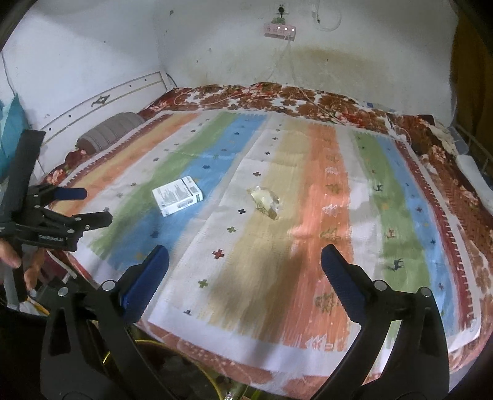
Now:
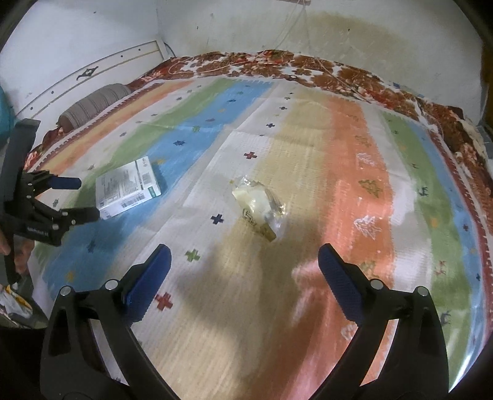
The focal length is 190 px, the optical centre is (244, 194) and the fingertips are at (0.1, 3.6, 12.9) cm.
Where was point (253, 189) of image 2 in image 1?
[262, 191]
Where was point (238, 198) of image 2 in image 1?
[255, 197]
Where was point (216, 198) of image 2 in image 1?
[239, 200]
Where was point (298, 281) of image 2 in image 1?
[291, 236]
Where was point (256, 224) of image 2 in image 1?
[266, 211]
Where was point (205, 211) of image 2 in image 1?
[234, 207]
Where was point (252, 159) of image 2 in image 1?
[258, 176]
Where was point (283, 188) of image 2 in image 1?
[278, 191]
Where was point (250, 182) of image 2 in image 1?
[260, 188]
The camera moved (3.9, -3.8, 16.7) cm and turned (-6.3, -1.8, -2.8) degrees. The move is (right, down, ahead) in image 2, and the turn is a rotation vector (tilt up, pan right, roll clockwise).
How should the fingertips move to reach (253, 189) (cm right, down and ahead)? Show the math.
Match in image 1: (262, 191)
Lens distortion: small
Without the rotation = (262, 191) rotated by (6.3, 1.8, 2.8) degrees = (269, 171)
Parallax in y = 171 - 189 = -18 px
Pixels from centre = 171 - 194 = -23 px
Depth = (focal length · move down - pixels from centre · move ahead) / parallax = (190 · (-3.8) - (-23) · 16.7) / (-18) = (-722 - (-384.1)) / (-18) = -337.9 / (-18) = 18.8 cm
Right of the camera = (x - centre x) · depth / focal length = (253 - 244) · 18.8 / 190 = 0.9 cm
Down from the camera = (y - centre y) · depth / focal length = (189 - 194) · 18.8 / 190 = -0.5 cm
Offset = (right, down, depth) - fingertips = (0.9, -0.5, 18.8) - (0.1, 3.6, 12.9) = (0.8, -4.1, 5.9) cm
Would closing now pinch that exact spot? no
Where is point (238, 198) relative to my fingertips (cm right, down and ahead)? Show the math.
Match in image 1: (255, 197)
Lens distortion: small
Without the rotation = (255, 197) rotated by (6.3, 1.8, 2.8) degrees = (261, 177)
Parallax in x = 261 - 238 = 23 px
Pixels from centre = 261 - 244 = 17 px
Depth = (focal length · move right - pixels from centre · move ahead) / parallax = (190 · 3.9 - 17 · 16.7) / 23 = (741 - 283.9) / 23 = 457.1 / 23 = 19.9 cm
Right of the camera = (x - centre x) · depth / focal length = (238 - 244) · 19.9 / 190 = -0.6 cm
Down from the camera = (y - centre y) · depth / focal length = (198 - 194) · 19.9 / 190 = 0.4 cm
Offset = (right, down, depth) - fingertips = (-0.6, 0.4, 19.9) - (0.1, 3.6, 12.9) = (-0.7, -3.2, 7.0) cm
Would closing now pinch that exact spot? no
